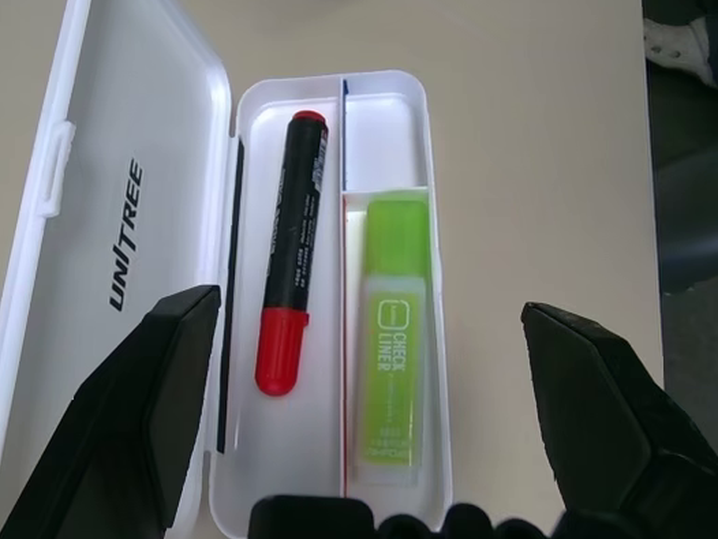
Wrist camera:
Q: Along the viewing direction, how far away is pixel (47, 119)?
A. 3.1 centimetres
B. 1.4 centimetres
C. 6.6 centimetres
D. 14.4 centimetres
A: D. 14.4 centimetres
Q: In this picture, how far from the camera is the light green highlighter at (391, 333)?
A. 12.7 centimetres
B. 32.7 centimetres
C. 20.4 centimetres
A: C. 20.4 centimetres
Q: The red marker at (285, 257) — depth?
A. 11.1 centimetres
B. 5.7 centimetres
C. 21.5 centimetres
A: C. 21.5 centimetres
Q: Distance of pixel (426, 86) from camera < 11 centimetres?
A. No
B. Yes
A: A. No
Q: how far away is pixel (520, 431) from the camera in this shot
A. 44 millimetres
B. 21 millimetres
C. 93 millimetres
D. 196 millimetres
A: D. 196 millimetres
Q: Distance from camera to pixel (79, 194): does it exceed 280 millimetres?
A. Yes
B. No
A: B. No
